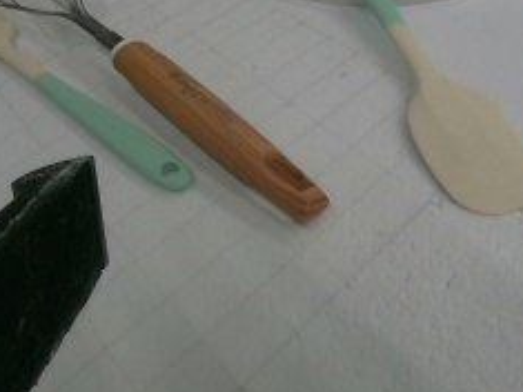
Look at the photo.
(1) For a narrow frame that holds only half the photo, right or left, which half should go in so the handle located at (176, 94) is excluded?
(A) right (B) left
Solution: (A) right
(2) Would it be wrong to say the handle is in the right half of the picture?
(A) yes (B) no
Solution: (A) yes
